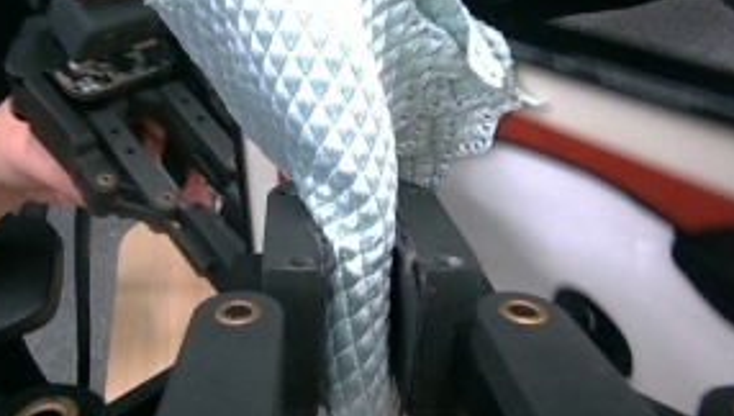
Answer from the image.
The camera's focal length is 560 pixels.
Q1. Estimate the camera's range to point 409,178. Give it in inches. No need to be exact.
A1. 4

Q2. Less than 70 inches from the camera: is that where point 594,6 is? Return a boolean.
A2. true

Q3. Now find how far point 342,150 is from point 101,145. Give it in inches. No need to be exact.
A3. 6

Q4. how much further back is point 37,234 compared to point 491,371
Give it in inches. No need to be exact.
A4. 11

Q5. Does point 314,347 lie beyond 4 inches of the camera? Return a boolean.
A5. false

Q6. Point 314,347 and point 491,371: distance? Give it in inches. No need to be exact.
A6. 1

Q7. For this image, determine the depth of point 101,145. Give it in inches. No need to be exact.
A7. 8

